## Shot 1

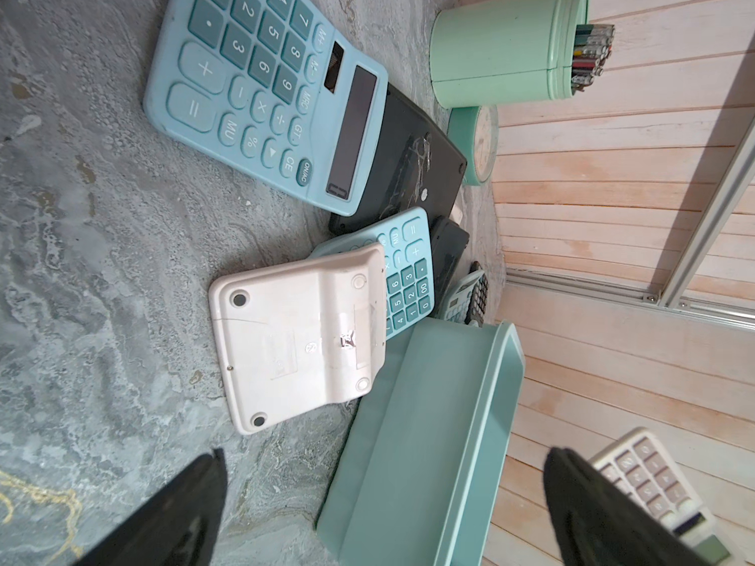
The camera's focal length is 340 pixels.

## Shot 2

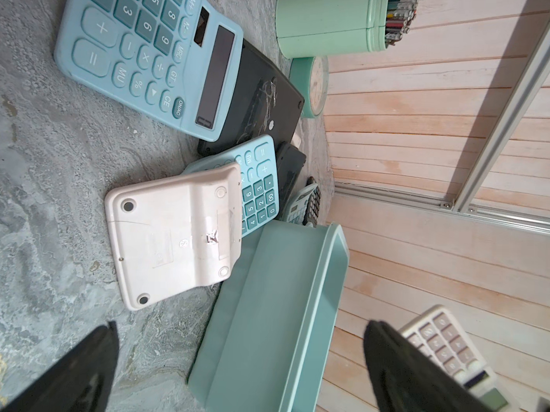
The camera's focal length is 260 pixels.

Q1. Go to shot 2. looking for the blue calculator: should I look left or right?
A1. left

